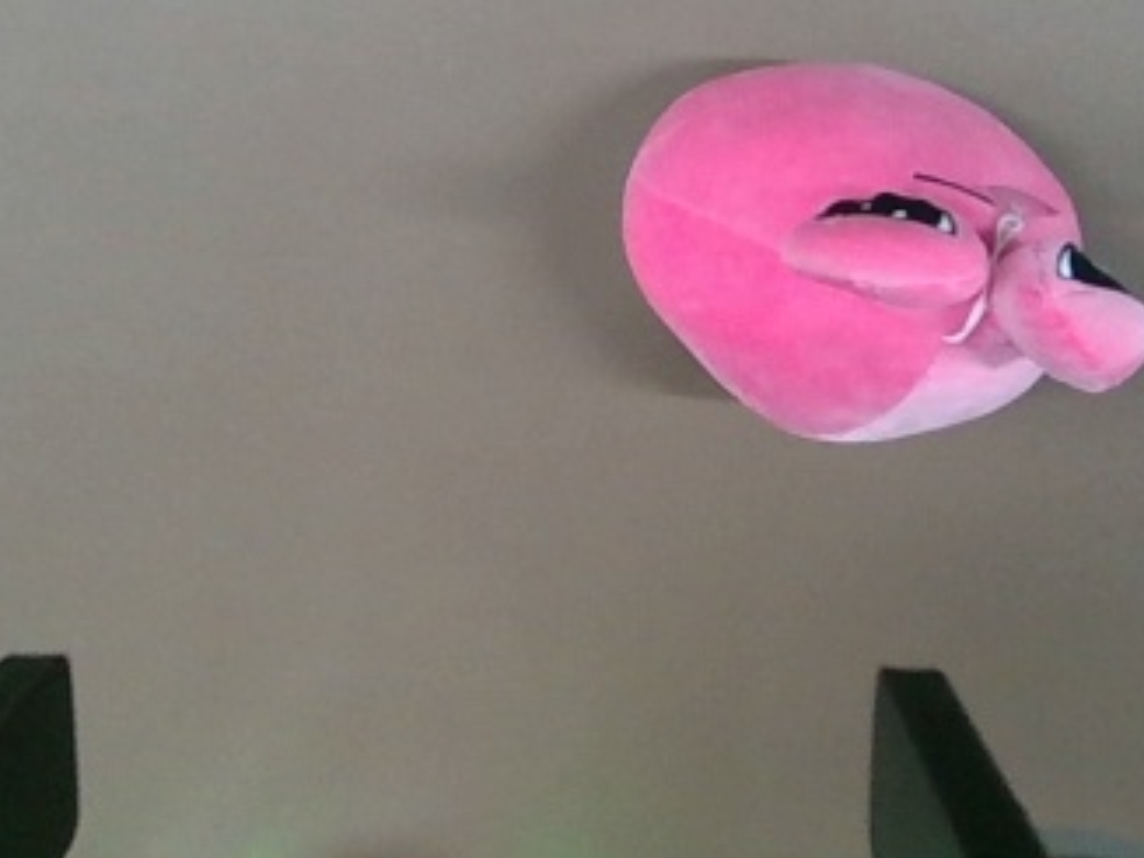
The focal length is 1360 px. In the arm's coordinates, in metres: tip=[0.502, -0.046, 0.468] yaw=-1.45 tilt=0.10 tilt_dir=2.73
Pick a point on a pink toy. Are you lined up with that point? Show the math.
Pink toy: pixel (848, 239)
Where the gripper would land: (589, 199)
Error right in the picture: about 0.088 m
Error up in the picture: about 0.011 m (as if seen from straight overhead; perspective puts the point's pixel below the landing spot)
Picture right, in the arm's axes = (cos(yaw), sin(yaw)) = (cos(-1.45), sin(-1.45)) = (0.121, -0.993)
Picture up, in the arm's axes = (-sin(yaw), cos(yaw)) = (0.993, 0.121)
Move = error right * picture right + error up * picture up = 0.088 * (0.121, -0.993) + 0.011 * (0.993, 0.121) = (0.022, -0.086) m
Target = tip + move = (0.502, -0.046) + (0.022, -0.086) = (0.524, -0.132) m
Length of the move = sqrt(0.022^2 + (-0.086)^2) = 0.089 m
Lined up (within 0.02 m)? 0.089 >= 0.02, so no
